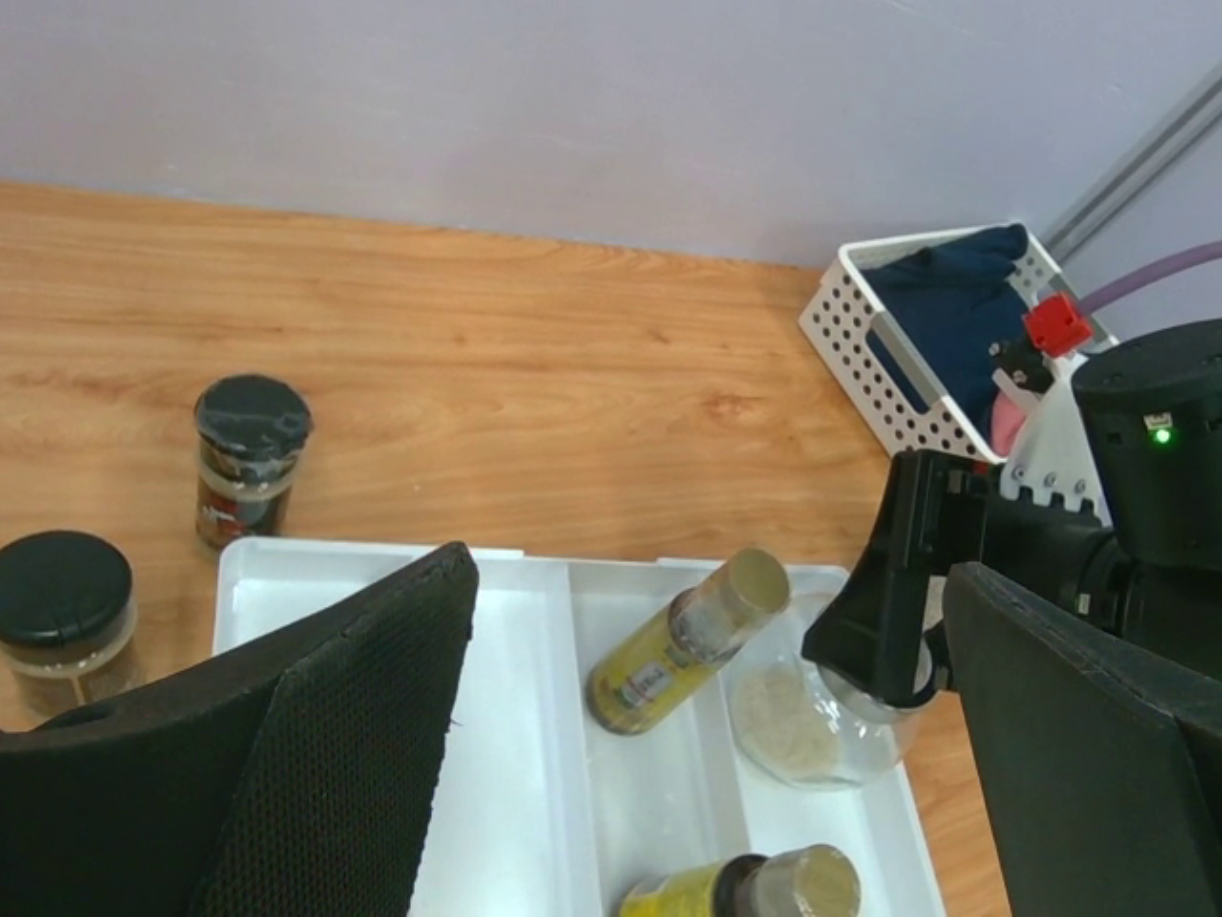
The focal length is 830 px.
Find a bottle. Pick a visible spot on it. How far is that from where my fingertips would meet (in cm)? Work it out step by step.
Where the fingertips would meet: at (713, 569), depth ≈ 14.9 cm
Bottle: at (699, 629), depth ≈ 34.6 cm
Forward = object depth − fingertip depth = 34.6 − 14.9 = 19.7 cm
Right of the fingertips ≈ -0.7 cm
Down from the fingertips ≈ 5.0 cm
Straight-line distance = √(forward² + right² + down²) = √(19.7² + (-0.7)² + 5.0²) = 20.3 cm
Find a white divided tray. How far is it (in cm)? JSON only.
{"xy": [581, 810], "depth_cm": 39.0}
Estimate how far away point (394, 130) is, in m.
0.490
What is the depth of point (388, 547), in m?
0.396
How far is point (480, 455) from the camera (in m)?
0.486
